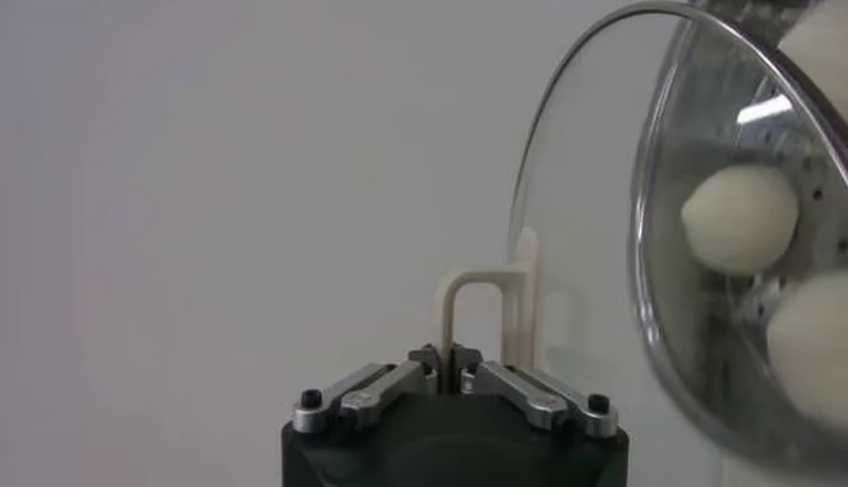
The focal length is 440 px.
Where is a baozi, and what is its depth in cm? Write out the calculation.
Position in the image: (740, 219)
Endpoints: (705, 181), (780, 256)
Size in the image = √((780 - 705)² + (256 - 181)²) = 106 px
Real size ≈ 6.7 cm
Depth = focal length · real size / size in the image = 440 · 6.7 / 106 = 27.8 cm
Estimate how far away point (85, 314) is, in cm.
56.2
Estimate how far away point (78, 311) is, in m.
0.56
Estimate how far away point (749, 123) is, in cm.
29.4
